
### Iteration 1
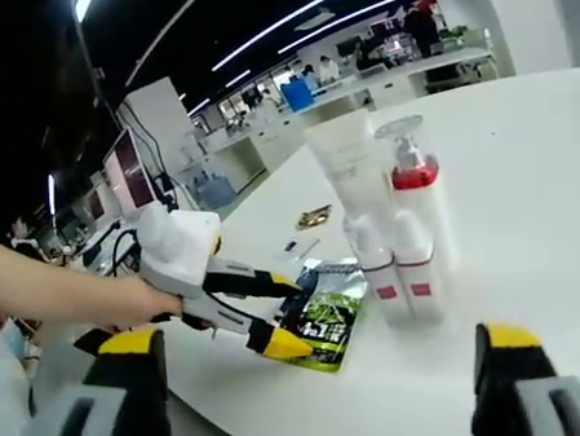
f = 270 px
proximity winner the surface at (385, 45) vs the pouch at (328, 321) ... the pouch at (328, 321)
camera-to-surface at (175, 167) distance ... 4.02 meters
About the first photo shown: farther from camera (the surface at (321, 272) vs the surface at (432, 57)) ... the surface at (432, 57)

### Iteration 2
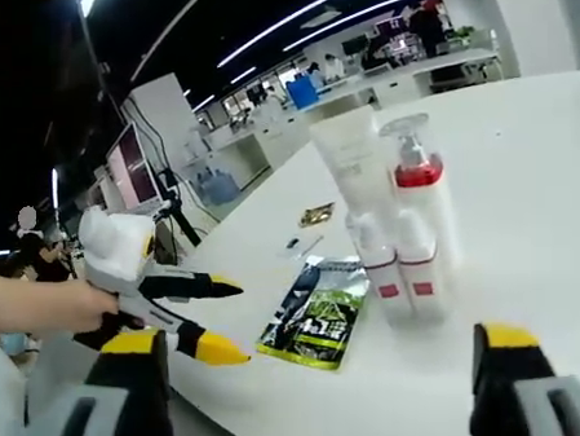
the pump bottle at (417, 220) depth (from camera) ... 0.17 meters
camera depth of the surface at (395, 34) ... 3.55 meters
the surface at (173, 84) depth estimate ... 4.03 meters

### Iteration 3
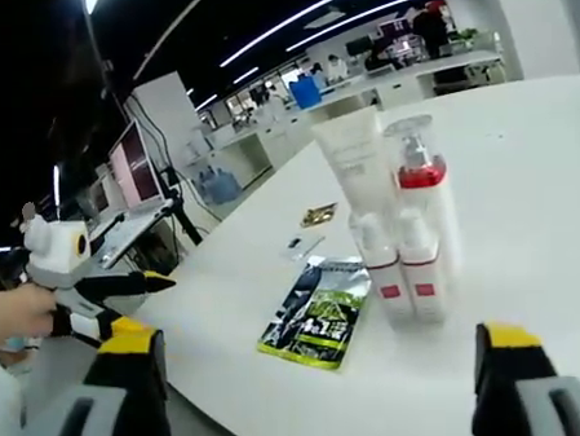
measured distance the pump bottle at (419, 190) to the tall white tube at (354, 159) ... 0.06 meters
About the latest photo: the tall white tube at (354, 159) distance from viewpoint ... 0.22 meters
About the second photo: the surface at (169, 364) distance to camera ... 0.33 meters

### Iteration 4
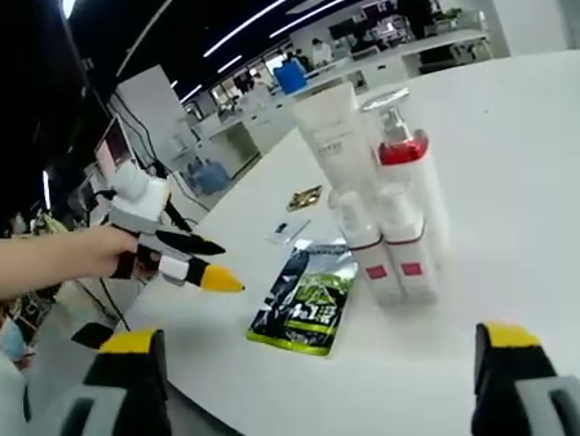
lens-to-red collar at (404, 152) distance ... 0.18 meters
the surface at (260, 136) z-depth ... 3.00 meters

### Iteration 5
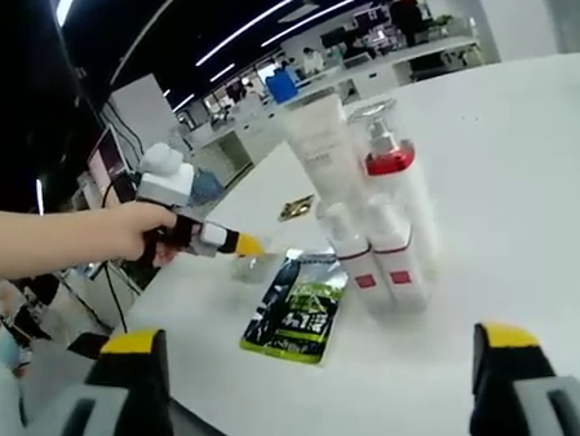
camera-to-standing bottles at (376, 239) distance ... 0.18 meters
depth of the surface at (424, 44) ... 2.43 meters
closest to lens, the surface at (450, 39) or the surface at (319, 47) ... the surface at (450, 39)

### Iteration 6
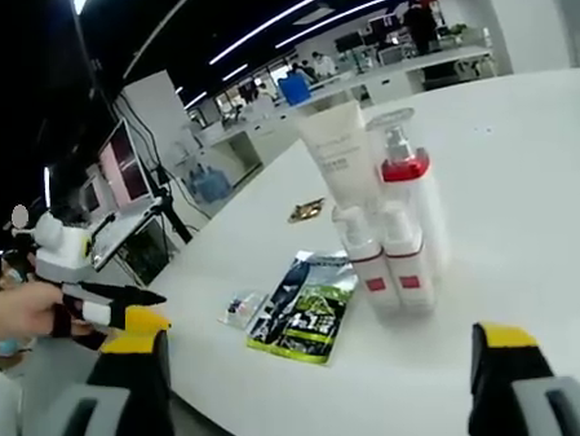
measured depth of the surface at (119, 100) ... 3.57 meters
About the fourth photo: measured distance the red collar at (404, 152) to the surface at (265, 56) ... 5.33 meters
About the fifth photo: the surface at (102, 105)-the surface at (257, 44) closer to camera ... the surface at (102, 105)
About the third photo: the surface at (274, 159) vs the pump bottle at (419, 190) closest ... the pump bottle at (419, 190)
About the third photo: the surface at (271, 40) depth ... 4.59 meters
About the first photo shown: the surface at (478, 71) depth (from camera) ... 2.07 meters
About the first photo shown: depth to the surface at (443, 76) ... 2.36 meters
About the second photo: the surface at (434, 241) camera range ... 0.18 meters
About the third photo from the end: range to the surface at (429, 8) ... 2.51 meters
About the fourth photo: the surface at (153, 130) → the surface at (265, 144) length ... 2.13 meters
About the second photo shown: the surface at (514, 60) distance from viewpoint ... 1.46 meters
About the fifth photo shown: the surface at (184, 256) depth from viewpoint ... 0.61 meters
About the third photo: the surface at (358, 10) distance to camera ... 3.85 meters
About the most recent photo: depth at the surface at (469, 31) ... 2.49 meters
